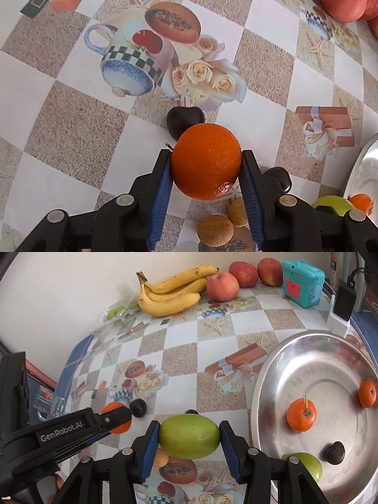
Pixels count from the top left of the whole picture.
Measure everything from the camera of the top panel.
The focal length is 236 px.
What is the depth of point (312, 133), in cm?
22.4
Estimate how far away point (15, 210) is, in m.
0.117
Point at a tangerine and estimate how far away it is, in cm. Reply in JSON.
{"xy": [206, 161], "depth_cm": 10.4}
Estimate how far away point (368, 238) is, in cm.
5.3
